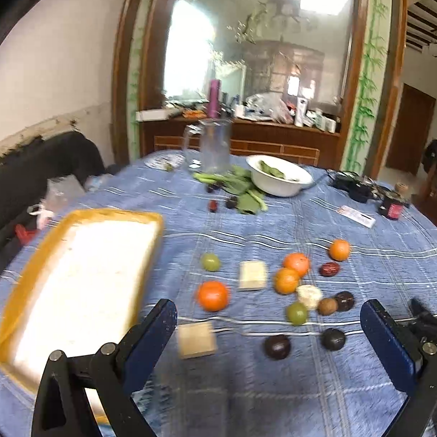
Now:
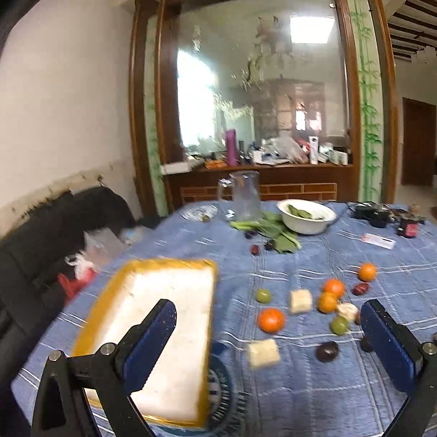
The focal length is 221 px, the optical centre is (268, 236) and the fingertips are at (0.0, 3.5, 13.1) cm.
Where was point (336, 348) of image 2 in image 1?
[289, 343]
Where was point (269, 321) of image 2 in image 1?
[210, 296]
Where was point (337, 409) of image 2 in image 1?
[281, 424]
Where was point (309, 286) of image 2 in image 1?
[268, 257]
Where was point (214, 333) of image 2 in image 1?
[144, 305]
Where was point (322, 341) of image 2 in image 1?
[272, 330]
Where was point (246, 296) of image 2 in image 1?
[190, 260]
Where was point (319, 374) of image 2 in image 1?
[264, 375]
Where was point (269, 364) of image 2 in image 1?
[202, 354]
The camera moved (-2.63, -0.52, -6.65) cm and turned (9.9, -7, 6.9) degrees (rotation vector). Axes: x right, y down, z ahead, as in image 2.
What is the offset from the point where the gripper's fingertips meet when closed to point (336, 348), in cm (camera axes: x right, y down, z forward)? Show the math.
In image 1: (289, 343)
Lens distortion: too large to triangulate
Depth by eye ≈ 23.4 cm
Right of the camera ≈ 8.2 cm
Down from the camera ≈ 13.6 cm
From the fingertips = (right, down, depth) - fingertips = (8.2, 13.6, 23.4) - (0.0, 3.5, 13.1) = (8.2, 10.1, 10.3) cm
Between the fingers? no
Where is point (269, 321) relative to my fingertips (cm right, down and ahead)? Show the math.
In image 1: (210, 296)
Lens distortion: too large to triangulate
Depth by eye ≈ 27.6 cm
Right of the camera ≈ 0.1 cm
Down from the camera ≈ 11.2 cm
From the fingertips = (right, down, depth) - fingertips = (0.1, 11.2, 27.6) - (0.0, 3.5, 13.1) = (0.1, 7.7, 14.5) cm
Between the fingers? no
